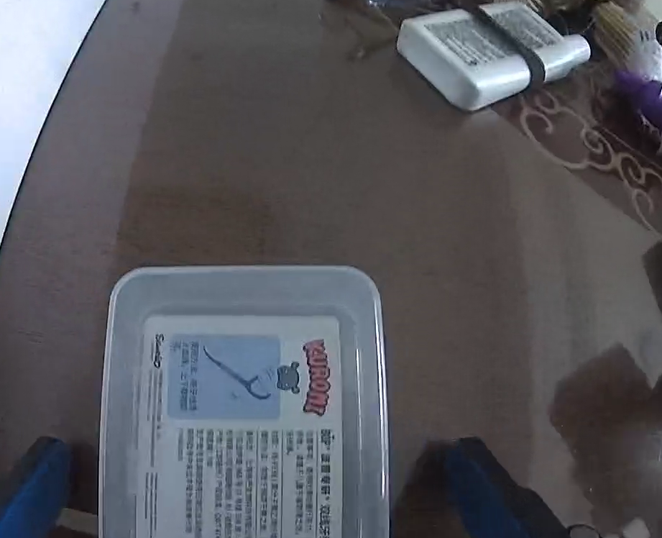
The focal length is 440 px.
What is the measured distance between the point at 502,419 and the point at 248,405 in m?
0.08

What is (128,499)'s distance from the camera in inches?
3.13

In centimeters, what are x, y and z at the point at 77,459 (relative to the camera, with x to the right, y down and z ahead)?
(-6.9, 5.2, 10.0)

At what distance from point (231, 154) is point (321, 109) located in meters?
0.04

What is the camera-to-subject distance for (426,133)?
0.16 m

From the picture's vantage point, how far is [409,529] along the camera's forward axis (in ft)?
0.35

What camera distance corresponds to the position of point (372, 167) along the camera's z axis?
0.498 feet

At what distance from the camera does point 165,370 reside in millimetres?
92

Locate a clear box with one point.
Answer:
(244, 468)

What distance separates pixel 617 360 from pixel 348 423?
0.371 feet

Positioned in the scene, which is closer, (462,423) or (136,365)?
(136,365)

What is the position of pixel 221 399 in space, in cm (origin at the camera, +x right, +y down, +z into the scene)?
(-2.4, 2.8, 9.2)

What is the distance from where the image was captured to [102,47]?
0.16 metres

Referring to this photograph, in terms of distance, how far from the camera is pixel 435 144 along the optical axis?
161 mm

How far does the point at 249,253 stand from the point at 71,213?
6.3 centimetres

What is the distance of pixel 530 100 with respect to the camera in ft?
0.60

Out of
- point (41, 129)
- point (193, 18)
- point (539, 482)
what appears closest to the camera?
point (539, 482)

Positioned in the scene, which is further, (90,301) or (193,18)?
(193,18)
